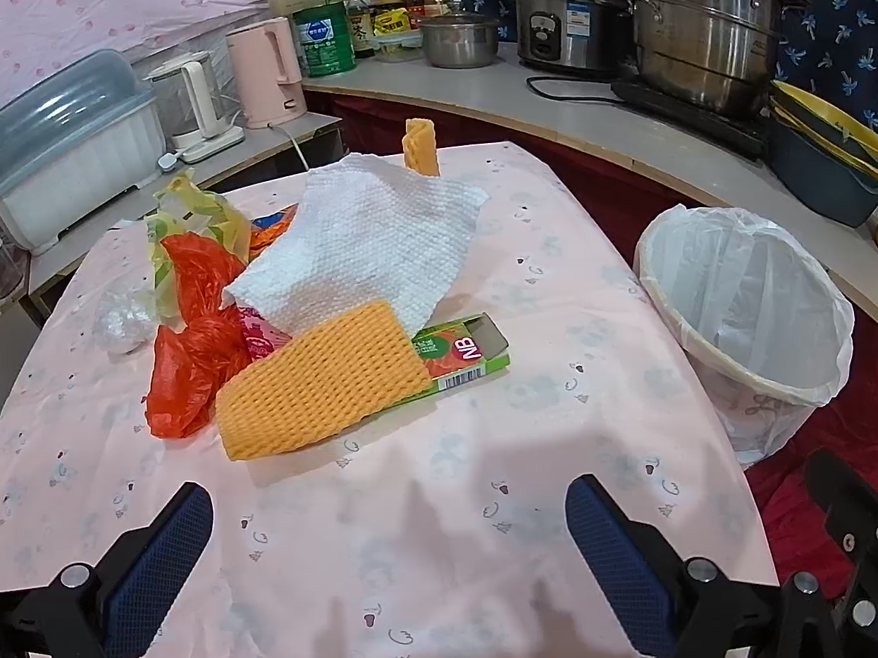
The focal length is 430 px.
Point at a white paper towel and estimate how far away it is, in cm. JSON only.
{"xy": [374, 229], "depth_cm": 29.2}
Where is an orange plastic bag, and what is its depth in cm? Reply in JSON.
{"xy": [198, 359], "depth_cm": 29.3}
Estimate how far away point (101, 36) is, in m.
0.605
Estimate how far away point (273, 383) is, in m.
0.264
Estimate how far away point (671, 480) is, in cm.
21.6
